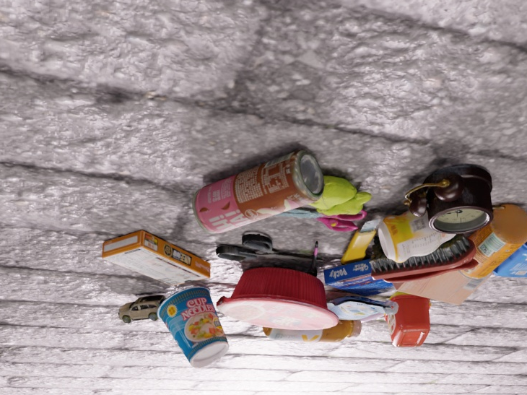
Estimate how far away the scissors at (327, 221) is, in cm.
84.4
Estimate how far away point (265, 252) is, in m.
0.969
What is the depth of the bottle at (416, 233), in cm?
85.8
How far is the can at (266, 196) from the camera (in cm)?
73.6
